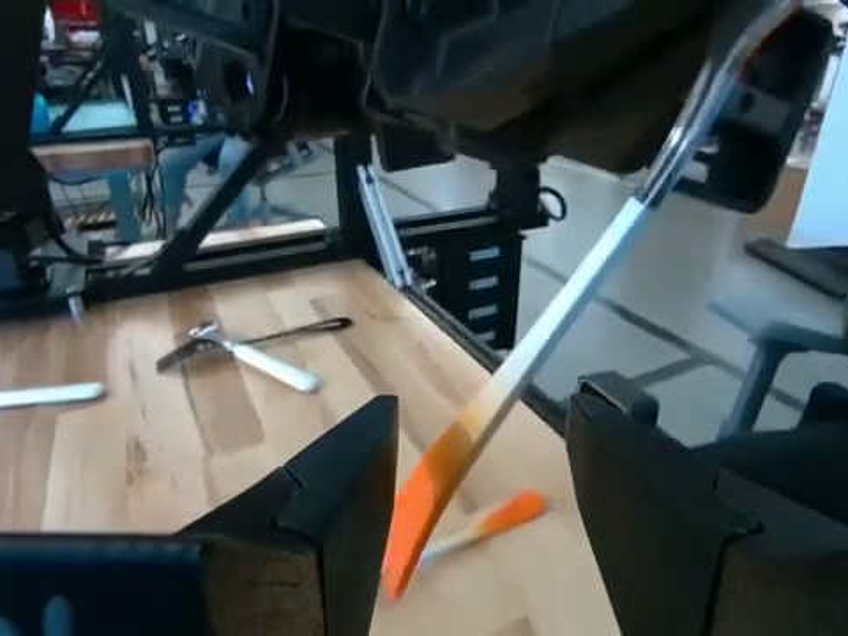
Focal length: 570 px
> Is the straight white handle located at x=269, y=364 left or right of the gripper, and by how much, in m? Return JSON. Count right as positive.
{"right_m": -0.152}
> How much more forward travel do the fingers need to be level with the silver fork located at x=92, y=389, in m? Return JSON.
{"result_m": 0.301}
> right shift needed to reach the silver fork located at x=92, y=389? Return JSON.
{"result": false}
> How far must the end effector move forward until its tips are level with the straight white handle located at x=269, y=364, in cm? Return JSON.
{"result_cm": 33.5}
